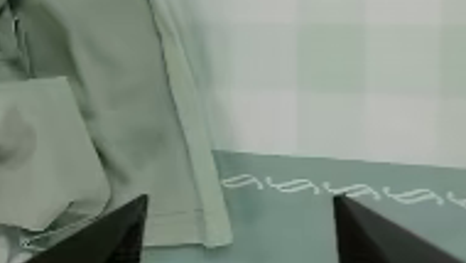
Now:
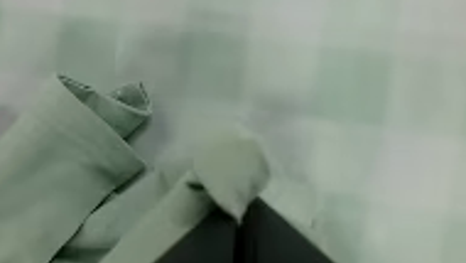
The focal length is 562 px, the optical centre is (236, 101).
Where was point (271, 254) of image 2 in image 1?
on the gripper
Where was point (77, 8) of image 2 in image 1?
out of view
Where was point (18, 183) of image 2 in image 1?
out of view
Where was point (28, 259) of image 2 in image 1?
out of view
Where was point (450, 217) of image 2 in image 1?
[301, 27]
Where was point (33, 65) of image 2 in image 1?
out of view
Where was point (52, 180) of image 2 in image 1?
out of view
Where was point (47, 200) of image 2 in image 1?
out of view
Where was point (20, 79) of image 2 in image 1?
out of view
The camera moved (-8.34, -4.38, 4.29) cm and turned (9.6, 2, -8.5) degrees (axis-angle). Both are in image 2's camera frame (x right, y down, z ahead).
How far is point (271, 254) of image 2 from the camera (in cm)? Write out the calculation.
Same point in image 1: it moves with the camera, so can't triangulate
Estimated depth ≈ 14.4 cm
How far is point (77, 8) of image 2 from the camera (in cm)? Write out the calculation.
Same point in image 1: out of view, so can't triangulate
Estimated depth ≈ 34.2 cm
